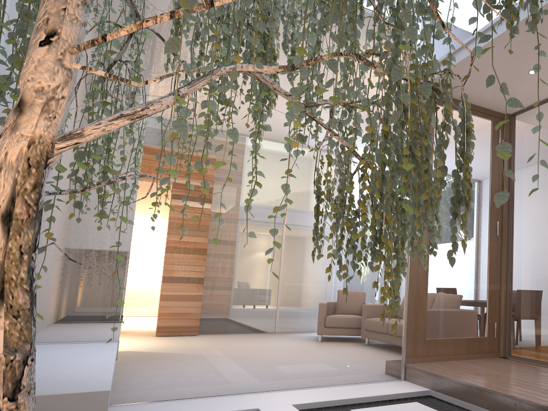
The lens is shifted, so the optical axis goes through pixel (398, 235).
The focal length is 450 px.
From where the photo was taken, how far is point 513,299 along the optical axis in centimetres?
437

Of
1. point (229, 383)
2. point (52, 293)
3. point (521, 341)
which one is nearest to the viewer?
point (52, 293)

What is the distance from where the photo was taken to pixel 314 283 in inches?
137

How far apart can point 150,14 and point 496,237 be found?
339 cm

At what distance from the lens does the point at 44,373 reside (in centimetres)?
179

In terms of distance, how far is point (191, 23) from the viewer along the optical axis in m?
1.33

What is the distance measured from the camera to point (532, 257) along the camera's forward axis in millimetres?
4218

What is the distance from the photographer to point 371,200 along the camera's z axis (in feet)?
5.08

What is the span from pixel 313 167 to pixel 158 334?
5.21 feet

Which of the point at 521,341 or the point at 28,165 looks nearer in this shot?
the point at 28,165

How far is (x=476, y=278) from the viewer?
4.31 meters

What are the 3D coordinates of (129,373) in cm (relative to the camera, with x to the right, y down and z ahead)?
(-168, 86, 281)

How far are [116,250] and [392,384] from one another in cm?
222

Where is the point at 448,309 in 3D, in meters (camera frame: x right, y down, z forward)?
(0.45, 0.67, 4.11)

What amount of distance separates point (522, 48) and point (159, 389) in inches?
136

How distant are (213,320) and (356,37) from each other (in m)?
2.68

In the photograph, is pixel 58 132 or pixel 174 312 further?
pixel 174 312

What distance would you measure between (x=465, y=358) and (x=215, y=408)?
2213 millimetres

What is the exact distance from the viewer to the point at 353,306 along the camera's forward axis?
3623 millimetres

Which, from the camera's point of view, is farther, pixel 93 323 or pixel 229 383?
pixel 229 383

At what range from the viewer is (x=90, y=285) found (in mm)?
2739

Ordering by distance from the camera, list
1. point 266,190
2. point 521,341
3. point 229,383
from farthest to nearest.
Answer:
point 521,341
point 266,190
point 229,383

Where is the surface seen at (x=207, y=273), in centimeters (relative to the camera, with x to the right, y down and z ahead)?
(-132, 26, 308)
